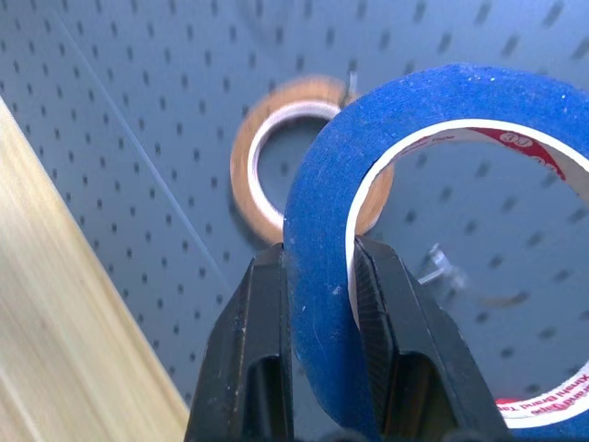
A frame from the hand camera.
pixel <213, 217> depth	0.233 meters
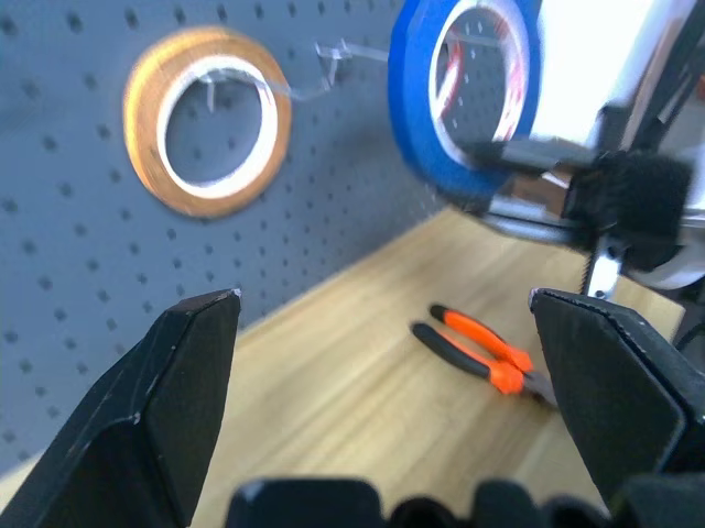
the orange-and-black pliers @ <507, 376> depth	0.348 meters
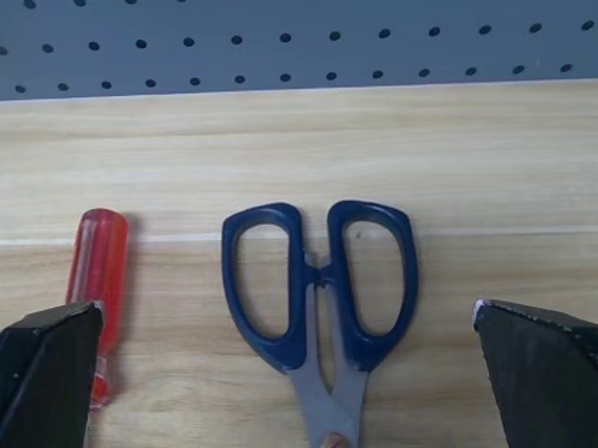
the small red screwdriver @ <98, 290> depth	0.212 meters
